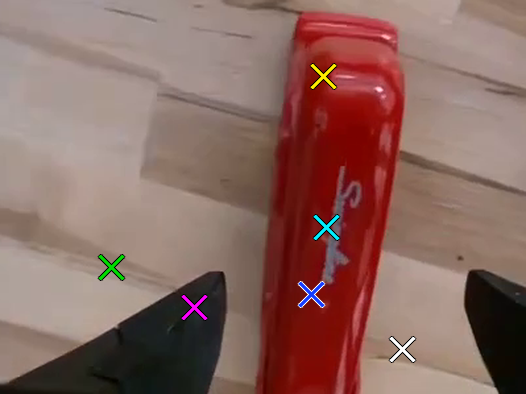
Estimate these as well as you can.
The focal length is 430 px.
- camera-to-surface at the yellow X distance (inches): 4.6
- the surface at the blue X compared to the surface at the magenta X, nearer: surface at the magenta X
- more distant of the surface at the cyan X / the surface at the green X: surface at the green X
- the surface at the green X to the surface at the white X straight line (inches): 5.6
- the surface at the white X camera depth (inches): 7.7
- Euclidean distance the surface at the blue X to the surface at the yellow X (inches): 2.5
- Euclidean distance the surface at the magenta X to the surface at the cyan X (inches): 1.9
